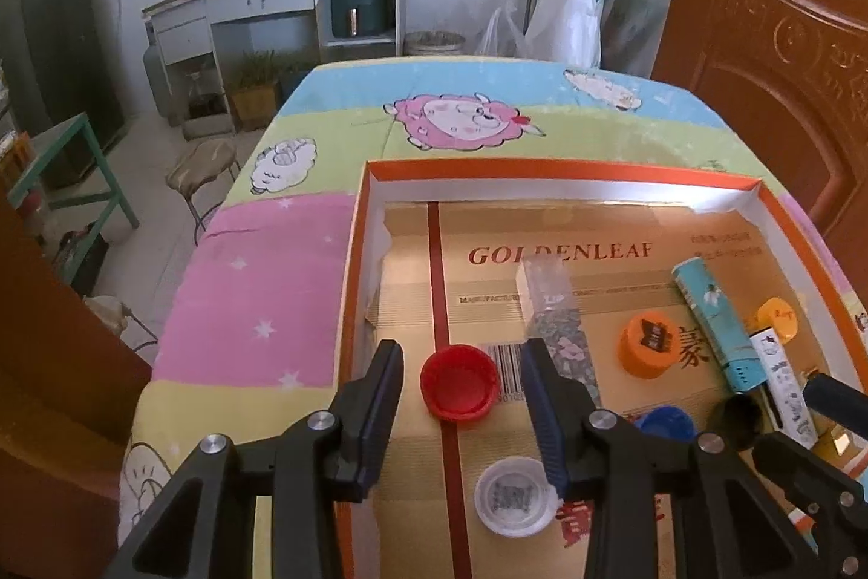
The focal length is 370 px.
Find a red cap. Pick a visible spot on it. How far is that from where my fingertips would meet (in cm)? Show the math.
Where the fingertips would meet: pixel (464, 350), depth ~ 13.1 cm
Red cap: pixel (460, 378), depth ~ 14.2 cm
Forward = object depth - fingertip depth = 14.2 - 13.1 = 1.1 cm
Right of the fingertips ~ -0.2 cm
Down from the fingertips ~ 1.5 cm
Total distance = sqrt(forward**2 + right**2 + down**2) = sqrt(1.1**2 + (-0.2)**2 + 1.5**2) = 1.9 cm
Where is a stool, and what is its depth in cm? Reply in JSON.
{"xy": [207, 159], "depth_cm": 89.5}
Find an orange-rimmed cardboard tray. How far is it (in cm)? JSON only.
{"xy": [443, 230], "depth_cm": 20.5}
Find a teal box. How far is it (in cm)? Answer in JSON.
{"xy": [721, 326], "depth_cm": 15.6}
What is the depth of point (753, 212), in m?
0.231
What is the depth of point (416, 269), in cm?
18.6
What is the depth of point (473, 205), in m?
0.220
